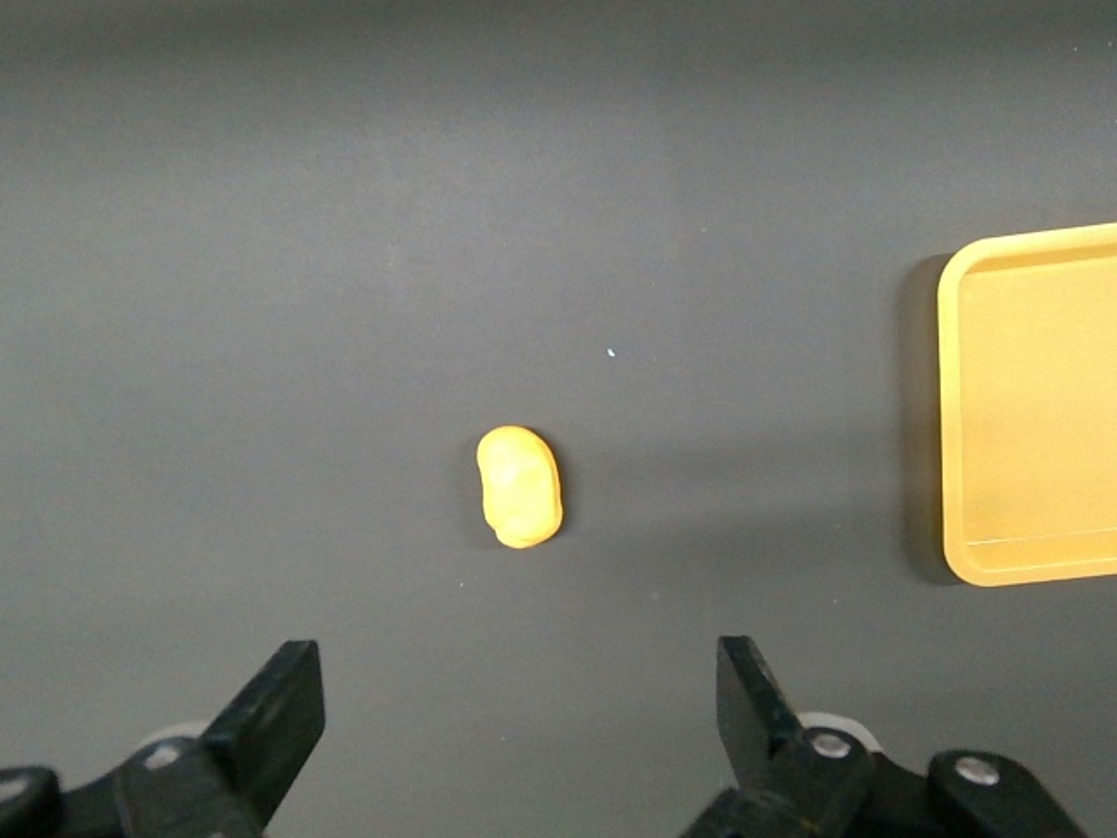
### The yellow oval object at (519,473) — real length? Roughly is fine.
Estimated 91 mm.

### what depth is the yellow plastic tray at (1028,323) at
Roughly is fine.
The depth is 501 mm.

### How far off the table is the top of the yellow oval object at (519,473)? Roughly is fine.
It reaches 40 mm.

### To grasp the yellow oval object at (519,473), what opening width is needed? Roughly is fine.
That'd be about 54 mm.

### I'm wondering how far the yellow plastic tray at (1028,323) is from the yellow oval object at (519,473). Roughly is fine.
Just about 396 mm.

